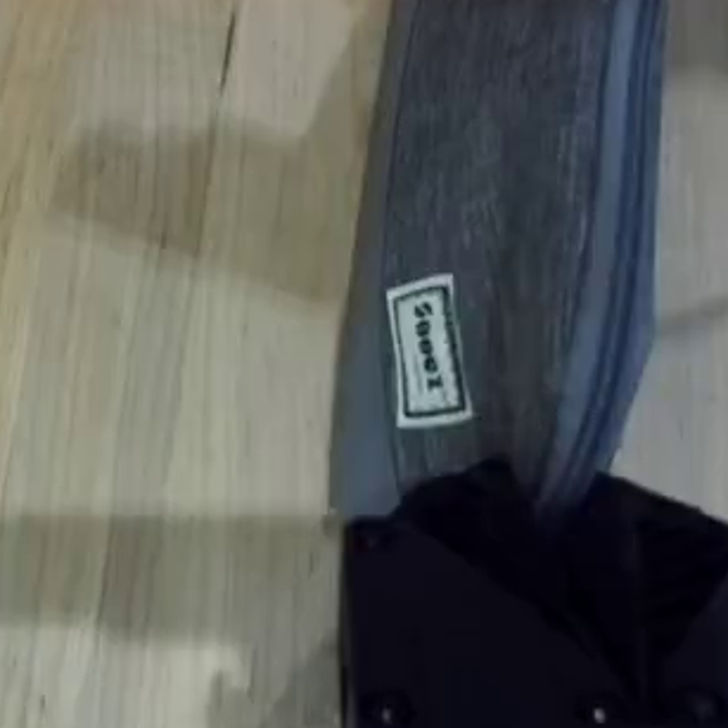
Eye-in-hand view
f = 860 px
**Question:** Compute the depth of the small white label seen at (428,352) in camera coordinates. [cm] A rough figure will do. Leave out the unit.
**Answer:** 21

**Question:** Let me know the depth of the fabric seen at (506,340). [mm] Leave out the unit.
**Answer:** 198

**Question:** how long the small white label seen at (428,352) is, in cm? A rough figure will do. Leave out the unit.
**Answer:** 4

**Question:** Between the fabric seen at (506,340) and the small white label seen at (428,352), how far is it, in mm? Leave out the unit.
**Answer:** 22

